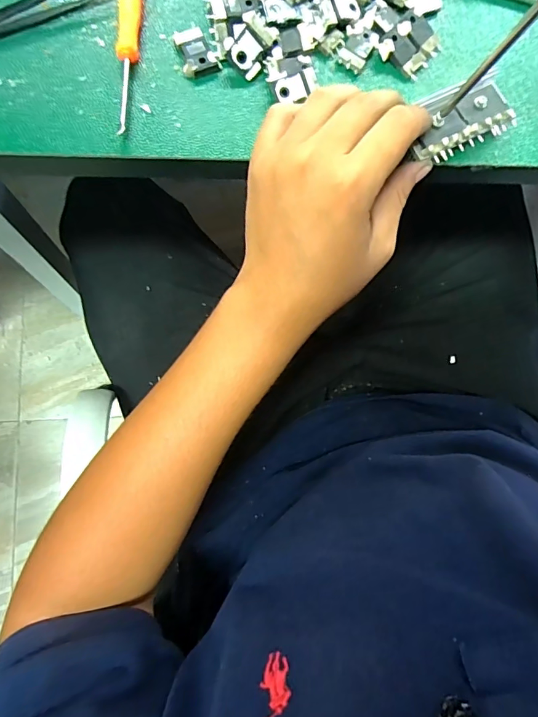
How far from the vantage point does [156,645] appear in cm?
24.6

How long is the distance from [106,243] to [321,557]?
37.9 cm

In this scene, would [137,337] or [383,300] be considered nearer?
[137,337]

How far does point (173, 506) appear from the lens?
256 millimetres

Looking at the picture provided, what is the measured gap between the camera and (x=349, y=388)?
1.462ft

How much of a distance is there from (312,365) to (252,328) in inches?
7.71

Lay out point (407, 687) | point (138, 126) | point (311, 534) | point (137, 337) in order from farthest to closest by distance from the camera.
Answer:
point (137, 337), point (311, 534), point (138, 126), point (407, 687)

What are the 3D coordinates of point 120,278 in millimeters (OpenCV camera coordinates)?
(-152, -82, 438)

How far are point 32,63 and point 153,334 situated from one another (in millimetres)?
231

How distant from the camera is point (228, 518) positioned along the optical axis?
1.215 feet

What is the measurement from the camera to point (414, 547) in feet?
0.859

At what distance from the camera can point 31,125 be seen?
229 millimetres

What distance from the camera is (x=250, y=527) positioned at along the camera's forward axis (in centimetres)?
36.6

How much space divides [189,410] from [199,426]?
0.43 inches

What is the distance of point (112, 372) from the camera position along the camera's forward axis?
18.20 inches

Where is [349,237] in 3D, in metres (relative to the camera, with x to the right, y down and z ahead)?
(0.040, -0.061, 0.215)

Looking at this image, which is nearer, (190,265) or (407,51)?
(407,51)

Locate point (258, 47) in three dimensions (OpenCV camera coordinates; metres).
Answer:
(-0.006, -0.177, 0.243)

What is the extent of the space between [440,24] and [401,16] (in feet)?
0.105

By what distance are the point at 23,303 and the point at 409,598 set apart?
3.418ft

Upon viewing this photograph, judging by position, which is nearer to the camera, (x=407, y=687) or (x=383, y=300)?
(x=407, y=687)

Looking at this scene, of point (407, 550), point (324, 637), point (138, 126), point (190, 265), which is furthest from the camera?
point (190, 265)

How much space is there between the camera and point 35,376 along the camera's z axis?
951 mm
